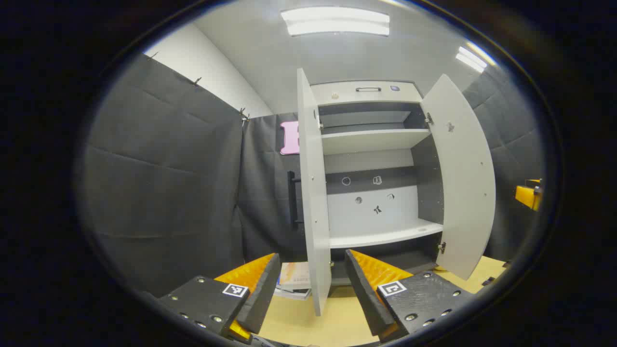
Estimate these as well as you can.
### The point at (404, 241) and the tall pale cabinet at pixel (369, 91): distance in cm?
Around 86.1cm.

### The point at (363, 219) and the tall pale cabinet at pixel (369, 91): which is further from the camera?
The point at (363, 219).

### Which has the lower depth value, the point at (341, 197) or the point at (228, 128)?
The point at (341, 197).

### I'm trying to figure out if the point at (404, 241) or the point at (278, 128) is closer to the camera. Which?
The point at (404, 241).

